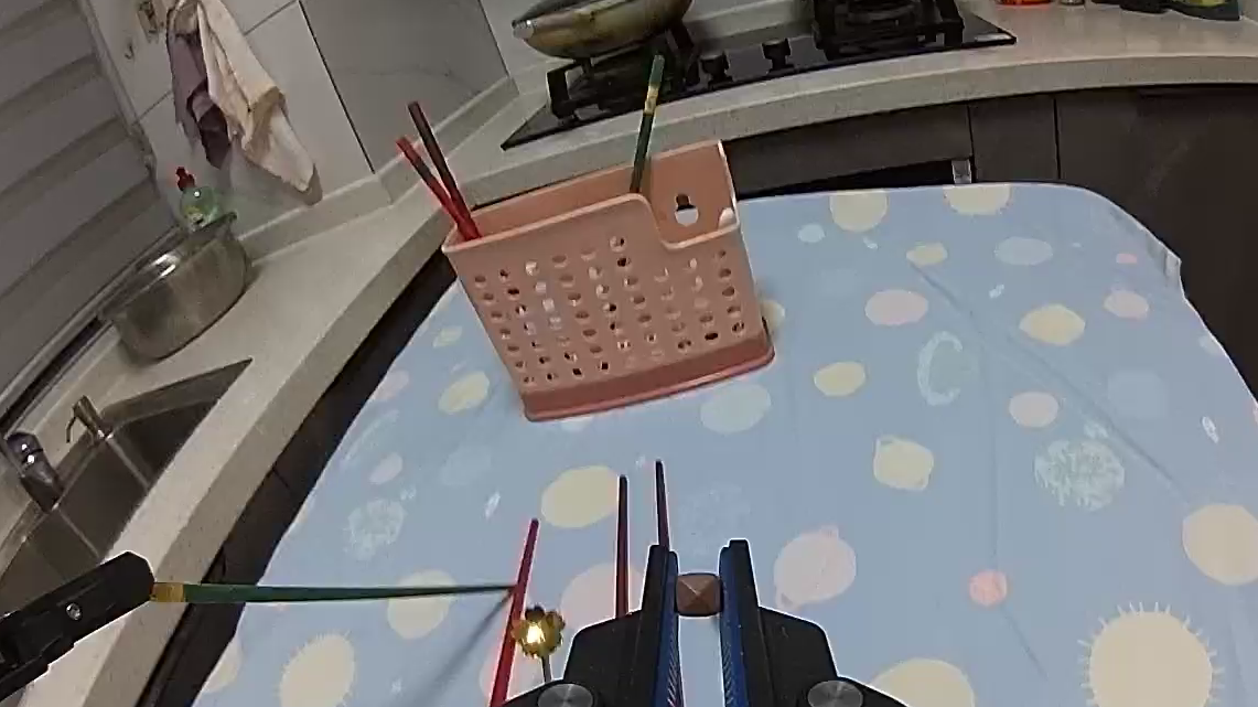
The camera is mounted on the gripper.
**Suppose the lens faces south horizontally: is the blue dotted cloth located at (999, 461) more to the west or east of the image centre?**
west

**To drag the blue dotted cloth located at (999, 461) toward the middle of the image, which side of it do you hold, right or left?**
left

